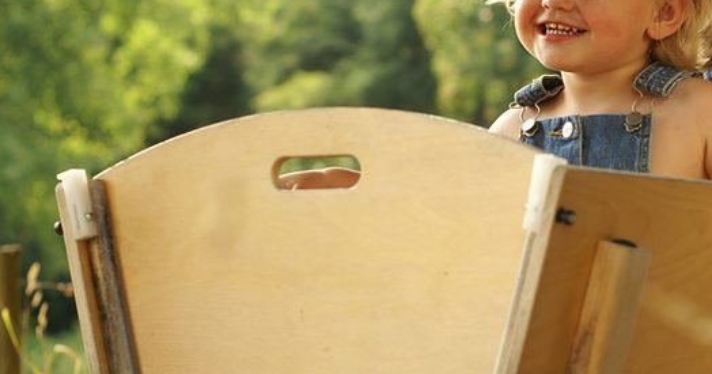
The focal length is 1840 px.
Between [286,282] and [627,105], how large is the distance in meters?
0.79

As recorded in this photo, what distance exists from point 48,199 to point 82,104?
48.5 inches

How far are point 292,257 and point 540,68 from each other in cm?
1811

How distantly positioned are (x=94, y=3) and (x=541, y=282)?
63.4ft

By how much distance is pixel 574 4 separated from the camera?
3.03m

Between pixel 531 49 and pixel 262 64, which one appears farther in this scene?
pixel 262 64

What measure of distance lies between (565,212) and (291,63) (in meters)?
28.8

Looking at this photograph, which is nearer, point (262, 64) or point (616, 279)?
point (616, 279)

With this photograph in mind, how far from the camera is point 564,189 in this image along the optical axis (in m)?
2.26

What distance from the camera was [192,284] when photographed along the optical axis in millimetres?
2677

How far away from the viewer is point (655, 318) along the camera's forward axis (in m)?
2.46

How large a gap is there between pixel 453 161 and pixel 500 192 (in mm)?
87

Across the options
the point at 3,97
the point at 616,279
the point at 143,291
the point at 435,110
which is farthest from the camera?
the point at 435,110

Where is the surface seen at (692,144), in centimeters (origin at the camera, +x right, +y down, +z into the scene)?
(54, -7, 295)

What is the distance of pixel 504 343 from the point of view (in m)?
2.29

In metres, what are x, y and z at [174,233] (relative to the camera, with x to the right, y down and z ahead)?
(-0.26, 0.07, 2.68)

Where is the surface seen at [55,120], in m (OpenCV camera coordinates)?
(-3.54, -0.78, 21.99)

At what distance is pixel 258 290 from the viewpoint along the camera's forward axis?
260 centimetres

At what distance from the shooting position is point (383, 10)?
29048mm

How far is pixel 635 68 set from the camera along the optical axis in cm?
311

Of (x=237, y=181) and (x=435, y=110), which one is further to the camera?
(x=435, y=110)

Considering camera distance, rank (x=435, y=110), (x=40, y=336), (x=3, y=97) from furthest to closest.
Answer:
(x=435, y=110) > (x=3, y=97) > (x=40, y=336)

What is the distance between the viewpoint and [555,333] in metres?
2.33
